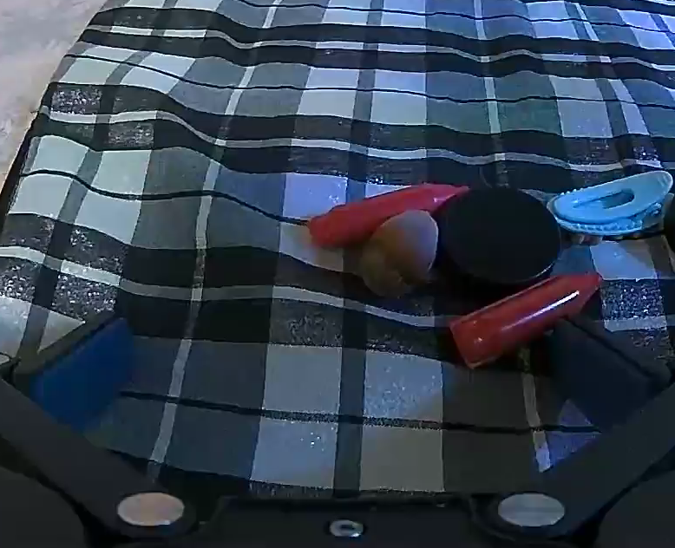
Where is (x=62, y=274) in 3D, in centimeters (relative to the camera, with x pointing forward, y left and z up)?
(16.5, 7.4, -0.2)

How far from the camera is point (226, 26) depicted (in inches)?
9.60

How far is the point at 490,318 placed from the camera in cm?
15.0

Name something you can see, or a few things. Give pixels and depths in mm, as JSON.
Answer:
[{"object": "pale blue hair clip", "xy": [610, 205], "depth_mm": 176}, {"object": "checked cloth", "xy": [436, 71], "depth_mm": 228}, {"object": "red cone", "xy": [523, 318], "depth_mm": 150}, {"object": "black round lid", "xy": [499, 238], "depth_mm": 167}]

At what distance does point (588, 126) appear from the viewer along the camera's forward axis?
206 millimetres

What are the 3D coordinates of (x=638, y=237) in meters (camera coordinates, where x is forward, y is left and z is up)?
(0.175, -0.088, 0.008)

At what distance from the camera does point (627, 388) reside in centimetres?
10.4

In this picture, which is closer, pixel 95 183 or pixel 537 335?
pixel 537 335

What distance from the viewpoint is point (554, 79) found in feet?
0.732

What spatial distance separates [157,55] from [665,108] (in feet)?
0.634

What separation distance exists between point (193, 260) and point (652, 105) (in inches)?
6.65

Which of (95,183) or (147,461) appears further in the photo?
(95,183)

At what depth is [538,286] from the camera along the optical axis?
0.520ft

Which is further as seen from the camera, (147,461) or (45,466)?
(147,461)

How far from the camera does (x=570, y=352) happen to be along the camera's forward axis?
5.07 inches

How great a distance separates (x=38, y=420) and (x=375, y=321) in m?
0.095

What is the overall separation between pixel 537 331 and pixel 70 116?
0.161 meters

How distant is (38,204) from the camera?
0.577 ft
